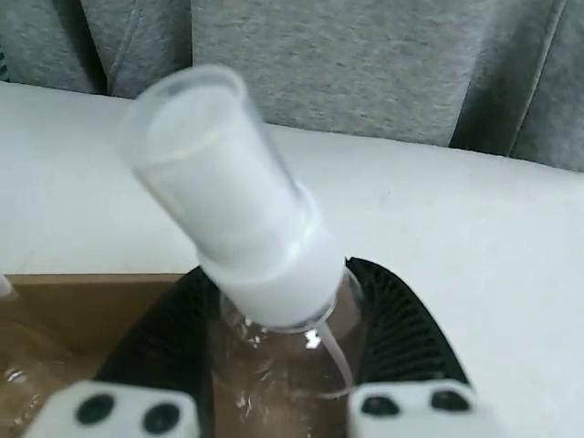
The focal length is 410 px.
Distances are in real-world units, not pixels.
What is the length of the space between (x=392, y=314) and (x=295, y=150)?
0.204 metres

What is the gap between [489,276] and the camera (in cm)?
22.6

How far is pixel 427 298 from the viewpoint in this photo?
0.214m

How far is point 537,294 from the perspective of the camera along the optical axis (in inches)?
8.66

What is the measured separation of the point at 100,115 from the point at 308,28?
16.7cm

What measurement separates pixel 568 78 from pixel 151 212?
0.294 meters

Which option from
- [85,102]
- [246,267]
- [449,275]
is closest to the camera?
[246,267]

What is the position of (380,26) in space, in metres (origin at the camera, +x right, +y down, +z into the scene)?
(0.047, -0.116, 0.247)

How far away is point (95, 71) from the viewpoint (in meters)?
0.366

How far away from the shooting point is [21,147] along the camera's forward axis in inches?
10.91

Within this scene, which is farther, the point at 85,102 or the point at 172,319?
the point at 85,102

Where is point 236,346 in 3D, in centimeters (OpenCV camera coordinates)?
(-1.7, 3.2, 10.5)

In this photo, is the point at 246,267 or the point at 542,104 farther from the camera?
the point at 542,104

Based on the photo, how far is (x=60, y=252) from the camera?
22.1 centimetres

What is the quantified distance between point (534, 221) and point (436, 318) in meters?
0.104

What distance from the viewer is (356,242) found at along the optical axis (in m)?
0.237

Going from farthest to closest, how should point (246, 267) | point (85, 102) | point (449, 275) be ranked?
1. point (85, 102)
2. point (449, 275)
3. point (246, 267)

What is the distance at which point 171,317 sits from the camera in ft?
0.325

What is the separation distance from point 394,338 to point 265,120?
0.239 m

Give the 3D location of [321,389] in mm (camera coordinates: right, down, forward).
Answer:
(5, 45, 109)

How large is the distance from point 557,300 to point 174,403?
0.214 metres

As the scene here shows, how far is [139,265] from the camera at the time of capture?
0.716 feet

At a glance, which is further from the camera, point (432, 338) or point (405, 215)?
point (405, 215)
